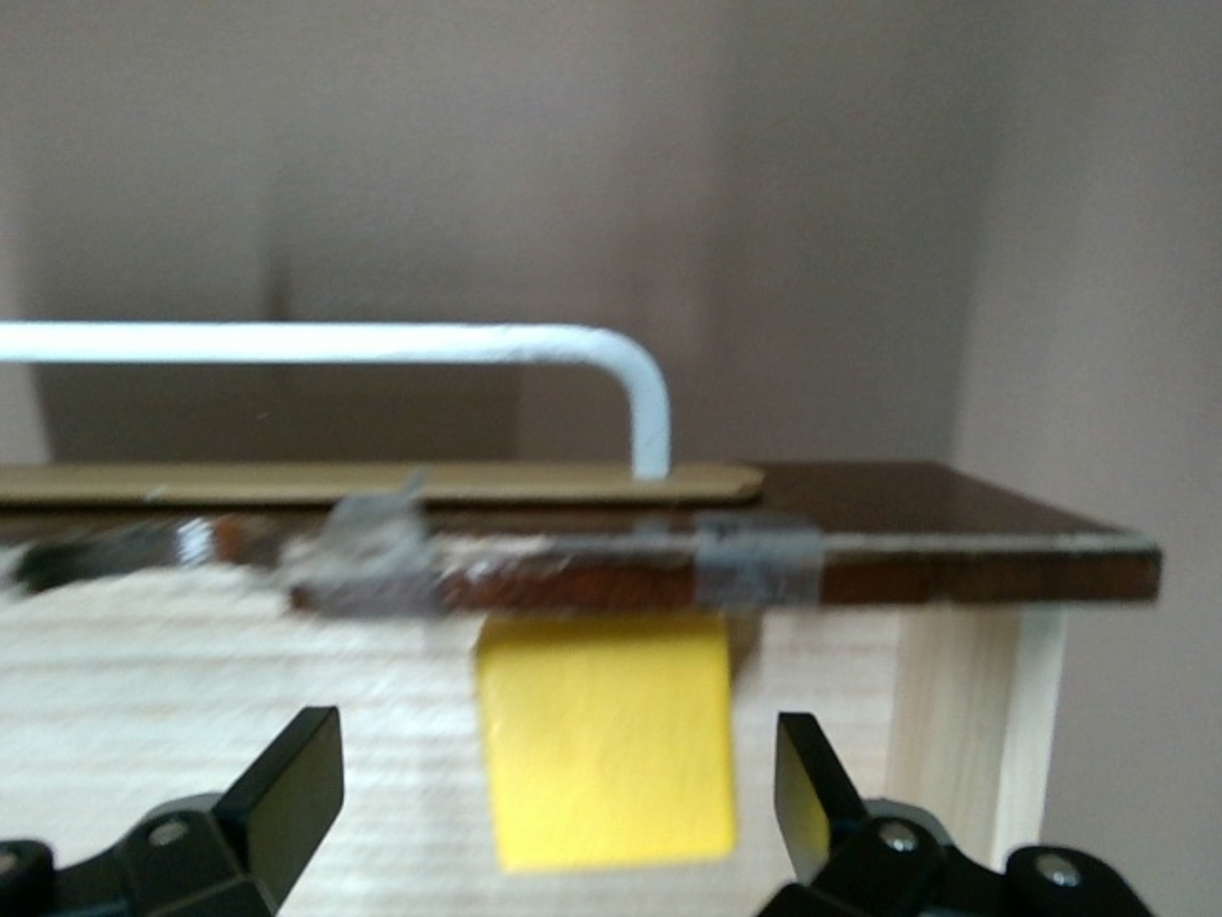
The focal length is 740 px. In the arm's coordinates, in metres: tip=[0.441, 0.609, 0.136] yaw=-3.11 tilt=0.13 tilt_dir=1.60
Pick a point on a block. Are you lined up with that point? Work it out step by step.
Block: at (606, 744)
Going straight down, the gripper lands at: (567, 730)
Error right in the picture ≈ 0.009 m
Error up in the picture ≈ 0.010 m
Picture right, in the arm's axes = (cos(yaw), sin(yaw)) = (cos(-3.11), sin(-3.11)) = (-1.000, -0.032)
Picture up, in the arm's axes = (-sin(yaw), cos(yaw)) = (0.032, -1.000)
Move = error right * picture right + error up * picture up = 0.009 * (-1.000, -0.032) + 0.010 * (0.032, -1.000) = (-0.009, -0.010) m
Goal = tip + move = (0.441, 0.609) + (-0.009, -0.010) = (0.432, 0.599) m
Length of the move = sqrt((-0.009)^2 + (-0.010)^2) = 0.013 m
Lined up (within 0.02 m)? 0.013 < 0.02, so yes
